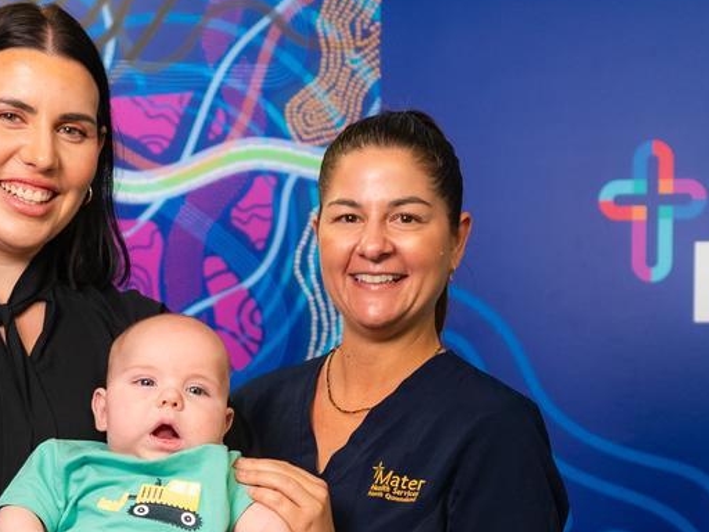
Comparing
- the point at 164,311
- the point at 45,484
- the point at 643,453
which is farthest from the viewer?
the point at 643,453

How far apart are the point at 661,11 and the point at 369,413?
1281 millimetres

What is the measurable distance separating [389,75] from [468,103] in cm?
17

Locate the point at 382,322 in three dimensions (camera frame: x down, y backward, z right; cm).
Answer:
(7, -181, 4)

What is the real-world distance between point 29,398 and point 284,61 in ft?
4.46

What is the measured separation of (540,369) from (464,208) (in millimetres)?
358

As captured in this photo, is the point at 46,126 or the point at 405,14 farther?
the point at 405,14

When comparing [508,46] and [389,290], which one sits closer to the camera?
[389,290]

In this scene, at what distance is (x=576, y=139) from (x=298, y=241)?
603 mm

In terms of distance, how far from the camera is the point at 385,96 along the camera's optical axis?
2.86 metres

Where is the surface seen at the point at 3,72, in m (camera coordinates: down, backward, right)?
(-0.23, -1.73, -0.42)

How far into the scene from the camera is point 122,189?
9.74 feet

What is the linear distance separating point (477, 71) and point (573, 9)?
23cm

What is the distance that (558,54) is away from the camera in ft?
9.08

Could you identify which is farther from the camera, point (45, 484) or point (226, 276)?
point (226, 276)

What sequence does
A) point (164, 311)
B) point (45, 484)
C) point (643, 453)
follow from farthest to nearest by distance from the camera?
point (643, 453), point (164, 311), point (45, 484)

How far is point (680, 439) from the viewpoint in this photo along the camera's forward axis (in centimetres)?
262

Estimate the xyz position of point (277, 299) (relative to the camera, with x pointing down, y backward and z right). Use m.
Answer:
(0.07, -2.87, -0.16)

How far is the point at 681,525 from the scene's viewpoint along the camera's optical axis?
8.58 ft

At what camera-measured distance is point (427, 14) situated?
2838 millimetres

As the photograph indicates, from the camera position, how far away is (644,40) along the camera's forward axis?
273cm

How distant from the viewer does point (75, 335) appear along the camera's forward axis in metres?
1.77

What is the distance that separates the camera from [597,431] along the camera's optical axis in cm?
267
